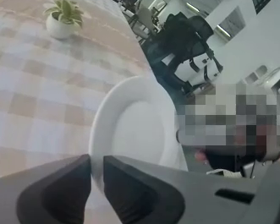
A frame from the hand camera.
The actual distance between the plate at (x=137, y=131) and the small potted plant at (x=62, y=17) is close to 22.2 centimetres.
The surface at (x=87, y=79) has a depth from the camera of 21.3 centimetres.
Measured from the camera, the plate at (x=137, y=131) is 15.1 centimetres away.
